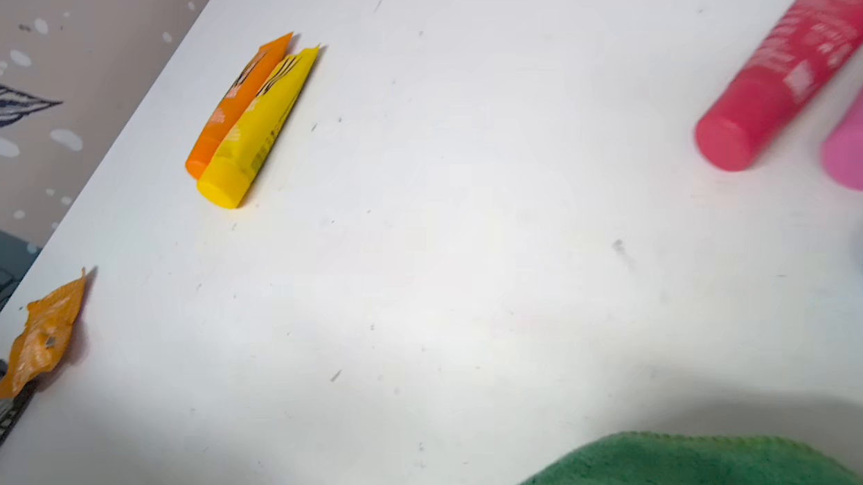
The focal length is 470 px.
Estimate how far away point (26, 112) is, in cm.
48.1
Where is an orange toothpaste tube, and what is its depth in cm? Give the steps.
Position in the image: (260, 66)
Endpoints: (188, 170), (281, 37)
Span in the image = sqrt((281 - 188)^2 + (170 - 37)^2) = 162 px
True span ≈ 13.3 cm
Distance from the camera = focal length * true span / span in the image = 470 * 13.3 / 162 = 38.6 cm
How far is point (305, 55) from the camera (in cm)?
36.8
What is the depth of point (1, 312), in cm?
45.7
